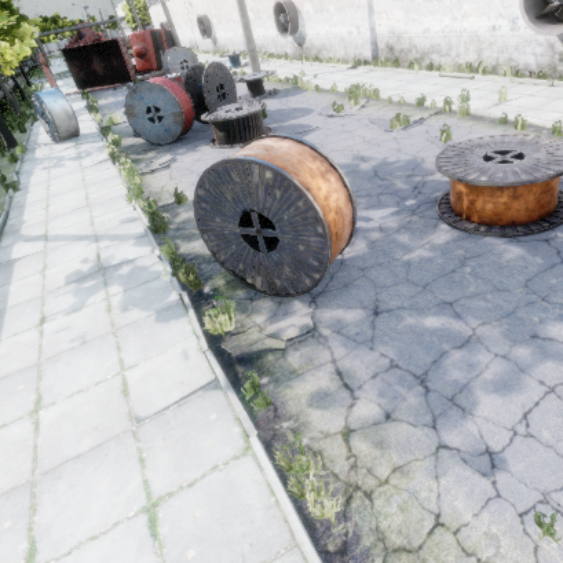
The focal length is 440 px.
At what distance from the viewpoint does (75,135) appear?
62.3 ft

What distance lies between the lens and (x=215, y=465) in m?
4.35

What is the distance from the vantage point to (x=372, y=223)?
7.56 meters

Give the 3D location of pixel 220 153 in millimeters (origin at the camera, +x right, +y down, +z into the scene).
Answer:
(-1764, -3839, 12988)

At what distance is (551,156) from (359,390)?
4.72 m

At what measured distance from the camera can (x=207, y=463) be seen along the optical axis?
14.4 feet

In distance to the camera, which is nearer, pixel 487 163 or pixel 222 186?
pixel 222 186

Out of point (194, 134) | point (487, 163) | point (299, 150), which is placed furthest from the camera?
point (194, 134)

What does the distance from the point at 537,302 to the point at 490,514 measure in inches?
107

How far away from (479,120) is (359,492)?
10282 mm

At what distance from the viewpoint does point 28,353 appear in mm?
6572

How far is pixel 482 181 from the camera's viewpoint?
239 inches

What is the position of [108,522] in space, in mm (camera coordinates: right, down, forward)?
(-1506, 2098, 4142)

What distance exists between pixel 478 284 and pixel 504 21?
12.3 m

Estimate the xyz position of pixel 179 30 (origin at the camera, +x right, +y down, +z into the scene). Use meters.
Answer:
(-11.65, -29.04, 49.82)

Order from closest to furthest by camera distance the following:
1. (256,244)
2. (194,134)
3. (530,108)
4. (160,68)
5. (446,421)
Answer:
(446,421)
(256,244)
(530,108)
(194,134)
(160,68)

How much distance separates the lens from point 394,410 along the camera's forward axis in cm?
437

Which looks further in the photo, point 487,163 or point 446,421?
point 487,163

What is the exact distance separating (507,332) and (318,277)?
2.32 metres

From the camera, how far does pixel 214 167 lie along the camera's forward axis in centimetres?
552

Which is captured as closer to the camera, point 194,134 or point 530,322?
point 530,322

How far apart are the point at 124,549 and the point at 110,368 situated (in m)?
2.44

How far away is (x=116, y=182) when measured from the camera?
1263 centimetres
